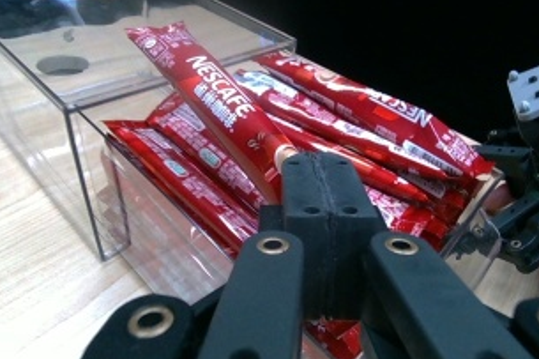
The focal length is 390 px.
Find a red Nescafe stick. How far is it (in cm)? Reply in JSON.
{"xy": [402, 122], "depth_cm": 19.8}
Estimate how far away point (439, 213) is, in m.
0.173
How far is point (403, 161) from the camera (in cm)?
17.7
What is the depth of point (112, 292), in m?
0.219
